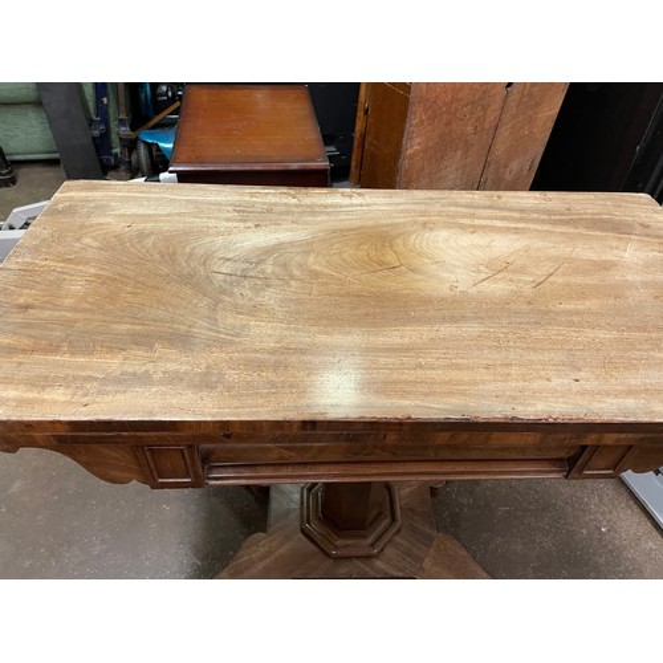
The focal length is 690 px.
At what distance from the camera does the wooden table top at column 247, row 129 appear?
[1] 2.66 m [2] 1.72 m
[2] 1.72 m
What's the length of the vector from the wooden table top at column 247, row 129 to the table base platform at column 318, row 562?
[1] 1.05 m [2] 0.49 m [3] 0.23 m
[1] 1.05 m
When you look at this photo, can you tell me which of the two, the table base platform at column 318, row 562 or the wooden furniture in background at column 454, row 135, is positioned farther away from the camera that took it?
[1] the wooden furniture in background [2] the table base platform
[1] the wooden furniture in background
